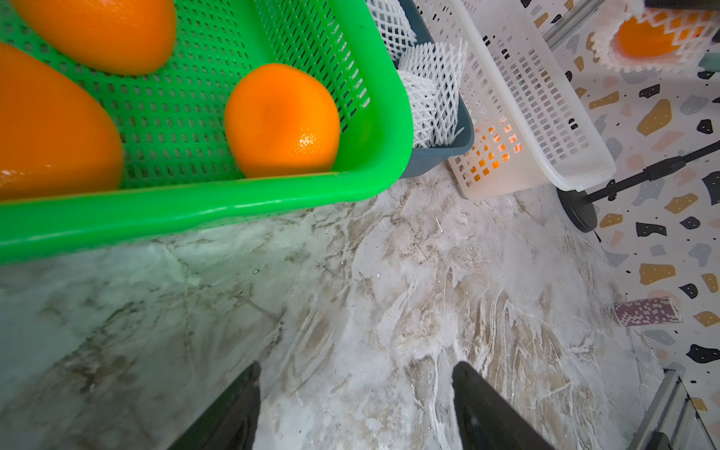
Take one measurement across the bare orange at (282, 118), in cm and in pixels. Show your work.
Real size ≈ 7.0 cm
Opposite edges: (225, 123), (338, 115)
Size in pixels = √((338 − 225)² + (123 − 115)²) = 113 px
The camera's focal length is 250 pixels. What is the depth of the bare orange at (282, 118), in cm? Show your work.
Depth = focal length × real size / size in pixels = 250 × 7.0 / 113 = 15.5 cm
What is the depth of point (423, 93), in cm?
22.9
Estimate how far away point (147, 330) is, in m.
0.135
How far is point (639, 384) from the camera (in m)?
0.402
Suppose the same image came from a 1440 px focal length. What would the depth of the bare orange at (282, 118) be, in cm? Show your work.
Depth = focal length × real size / size in pixels = 1440 × 7.0 / 113 = 89.2 cm
